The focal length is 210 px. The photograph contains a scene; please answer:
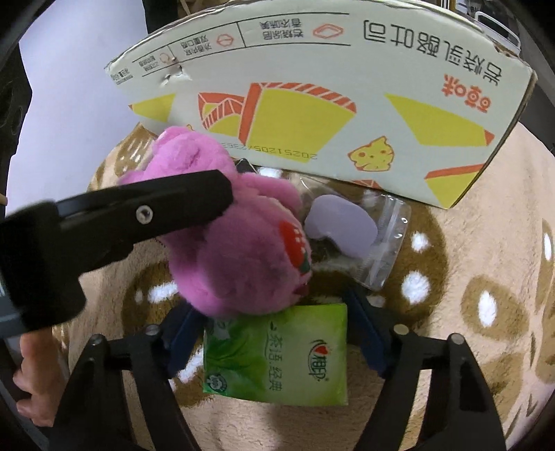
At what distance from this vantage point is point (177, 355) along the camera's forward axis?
0.220 feet

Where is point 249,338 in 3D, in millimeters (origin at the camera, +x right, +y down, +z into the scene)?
(-13, 51, 91)

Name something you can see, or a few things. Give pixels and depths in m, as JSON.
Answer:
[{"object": "green tissue pack", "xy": [281, 354], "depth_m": 0.086}, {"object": "box", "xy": [312, 87], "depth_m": 0.075}, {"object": "plush", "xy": [239, 250], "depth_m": 0.074}]

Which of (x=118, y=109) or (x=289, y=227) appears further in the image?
(x=118, y=109)

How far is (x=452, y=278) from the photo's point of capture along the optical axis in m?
0.096

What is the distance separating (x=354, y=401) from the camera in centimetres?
8.6

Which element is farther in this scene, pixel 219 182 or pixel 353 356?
pixel 353 356

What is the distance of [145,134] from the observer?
0.245m

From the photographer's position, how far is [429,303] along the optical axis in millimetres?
95

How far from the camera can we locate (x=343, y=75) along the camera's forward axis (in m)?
0.064

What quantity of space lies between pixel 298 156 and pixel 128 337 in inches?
5.09

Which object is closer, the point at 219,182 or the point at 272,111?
the point at 219,182

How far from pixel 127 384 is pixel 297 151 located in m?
0.224

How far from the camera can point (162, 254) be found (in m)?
0.145

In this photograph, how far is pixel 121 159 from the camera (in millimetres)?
241

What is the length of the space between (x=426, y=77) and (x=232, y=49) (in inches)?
3.05

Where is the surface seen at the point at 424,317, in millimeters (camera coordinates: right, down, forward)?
(85, 50, 93)

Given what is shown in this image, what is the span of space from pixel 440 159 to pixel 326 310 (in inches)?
3.64
